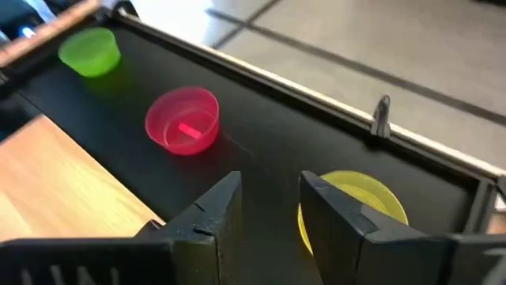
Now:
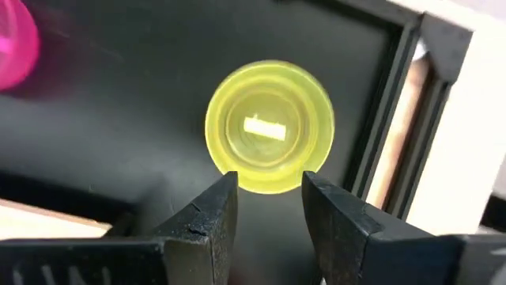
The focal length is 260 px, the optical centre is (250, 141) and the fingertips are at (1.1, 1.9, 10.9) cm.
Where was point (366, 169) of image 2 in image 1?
out of view
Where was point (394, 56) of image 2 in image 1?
[472, 206]
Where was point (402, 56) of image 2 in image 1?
[482, 207]
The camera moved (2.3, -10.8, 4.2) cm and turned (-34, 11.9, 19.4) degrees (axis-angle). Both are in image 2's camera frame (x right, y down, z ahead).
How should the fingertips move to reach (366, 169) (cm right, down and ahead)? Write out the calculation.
Same point in image 1: out of view, so can't triangulate
Depth by eye ≈ 28.7 cm
Right of the camera ≈ 13.0 cm
Down from the camera ≈ 3.1 cm
From the fingertips = (right, down, depth) - fingertips = (13.0, 3.1, 28.7) - (1.1, 1.9, 10.9) = (11.9, 1.2, 17.8) cm
Is that point where the fingertips would close? no
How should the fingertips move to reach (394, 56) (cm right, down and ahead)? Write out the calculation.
Same point in image 1: (472, 206)
Lens distortion: small
Corrected for the turn = (472, 206) rotated by (34, -11.9, -19.4) degrees = (392, -18)
Parallax in y = -18 - 56 = -74 px
Pixels from centre = -18 - 141 = -159 px
Depth = (focal length × move down - pixels from centre × move ahead) / parallax = (260 × (-10.8) - (-159) × 4.2) / (-74) = (-2808 - (-667.8)) / (-74) = -2140.2 / (-74) = 28.9 cm
Right of the camera ≈ 16.3 cm
Down from the camera ≈ -9.6 cm
From the fingertips = (right, down, depth) - fingertips = (16.3, -9.6, 28.9) - (1.1, 1.9, 10.9) = (15.2, -11.5, 18.0) cm
Is that point where the fingertips would close? no
